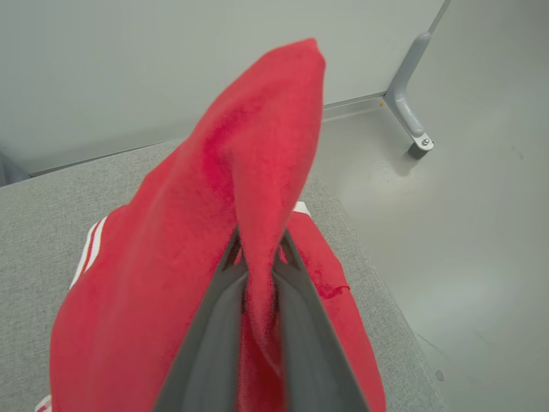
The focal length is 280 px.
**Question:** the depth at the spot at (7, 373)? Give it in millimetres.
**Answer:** 173 millimeters

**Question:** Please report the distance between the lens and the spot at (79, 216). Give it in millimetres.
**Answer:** 232 millimeters

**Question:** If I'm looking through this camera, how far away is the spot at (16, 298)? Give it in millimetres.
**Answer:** 193 millimeters

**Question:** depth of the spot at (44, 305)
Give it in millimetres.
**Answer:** 195 millimeters

